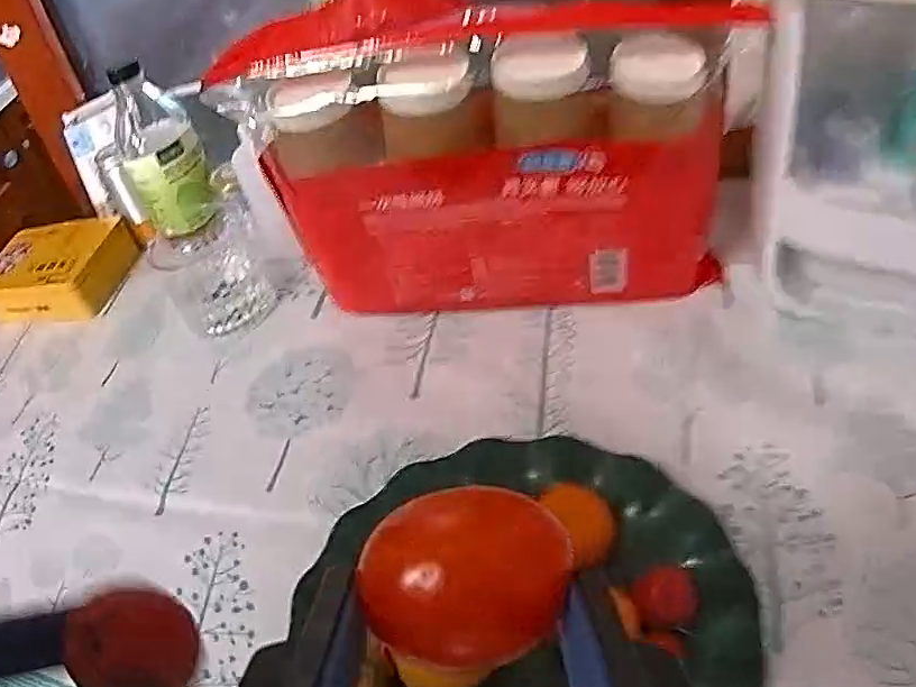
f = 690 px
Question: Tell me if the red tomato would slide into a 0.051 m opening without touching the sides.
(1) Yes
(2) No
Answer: (1)

